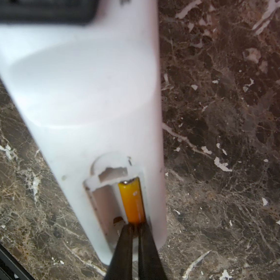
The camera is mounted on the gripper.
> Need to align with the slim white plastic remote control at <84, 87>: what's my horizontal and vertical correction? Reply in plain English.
Needs 14 mm left and 78 mm up to point at the slim white plastic remote control at <84, 87>.
